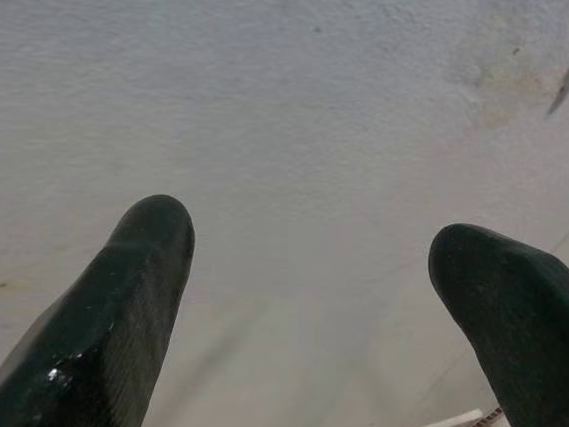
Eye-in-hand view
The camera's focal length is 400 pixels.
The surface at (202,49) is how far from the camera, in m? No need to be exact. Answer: 0.18 m.
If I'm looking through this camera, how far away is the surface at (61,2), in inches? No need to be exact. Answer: 6 in.
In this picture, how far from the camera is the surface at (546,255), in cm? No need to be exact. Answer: 7 cm.
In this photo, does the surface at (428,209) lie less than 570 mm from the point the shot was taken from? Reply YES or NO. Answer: YES.
